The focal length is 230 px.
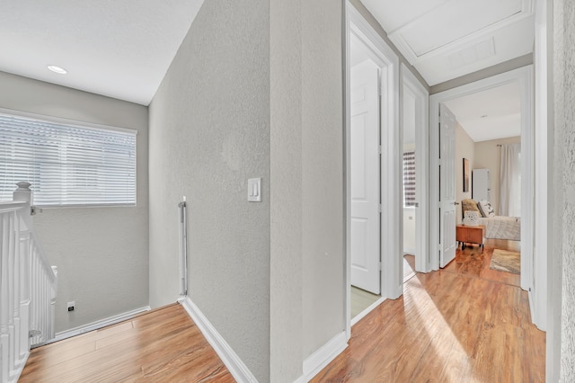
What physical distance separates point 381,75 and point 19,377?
3.44 m

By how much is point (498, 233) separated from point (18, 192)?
734 centimetres

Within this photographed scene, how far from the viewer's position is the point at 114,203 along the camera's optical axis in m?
3.45

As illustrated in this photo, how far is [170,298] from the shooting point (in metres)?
2.70

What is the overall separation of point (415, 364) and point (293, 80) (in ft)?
5.85

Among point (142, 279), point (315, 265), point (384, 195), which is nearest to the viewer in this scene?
point (315, 265)

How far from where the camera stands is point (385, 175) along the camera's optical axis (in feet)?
7.47

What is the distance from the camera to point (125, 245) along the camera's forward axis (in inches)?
138

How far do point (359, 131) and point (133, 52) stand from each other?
8.09ft

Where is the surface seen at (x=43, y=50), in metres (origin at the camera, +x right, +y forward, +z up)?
(-2.40, 2.30, 1.38)

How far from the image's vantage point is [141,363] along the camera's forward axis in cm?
141

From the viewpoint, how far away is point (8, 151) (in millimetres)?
2715

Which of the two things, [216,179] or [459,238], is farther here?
[459,238]

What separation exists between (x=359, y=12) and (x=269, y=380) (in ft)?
8.15

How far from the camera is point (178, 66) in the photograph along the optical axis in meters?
2.35

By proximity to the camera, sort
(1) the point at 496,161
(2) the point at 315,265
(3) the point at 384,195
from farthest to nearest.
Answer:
(1) the point at 496,161 > (3) the point at 384,195 > (2) the point at 315,265

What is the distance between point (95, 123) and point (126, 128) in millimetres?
363

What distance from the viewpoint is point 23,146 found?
2.81 metres

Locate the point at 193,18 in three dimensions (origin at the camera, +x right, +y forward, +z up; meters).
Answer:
(-0.78, 1.94, 1.43)

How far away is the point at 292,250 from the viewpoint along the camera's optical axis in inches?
47.1

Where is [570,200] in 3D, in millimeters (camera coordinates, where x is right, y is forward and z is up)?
(751, 620, -25)

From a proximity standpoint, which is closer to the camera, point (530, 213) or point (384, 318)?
point (384, 318)

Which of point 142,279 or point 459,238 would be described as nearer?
point 142,279
